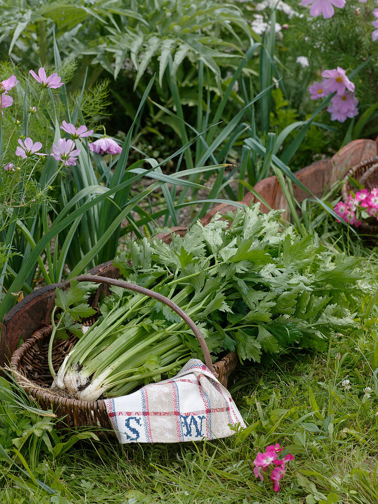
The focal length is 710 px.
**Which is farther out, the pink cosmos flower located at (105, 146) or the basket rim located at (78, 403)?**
The pink cosmos flower is the farther one.

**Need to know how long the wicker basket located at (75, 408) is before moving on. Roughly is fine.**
Around 0.4 m long.

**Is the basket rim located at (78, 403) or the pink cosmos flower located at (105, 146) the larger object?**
The basket rim, I'd say.

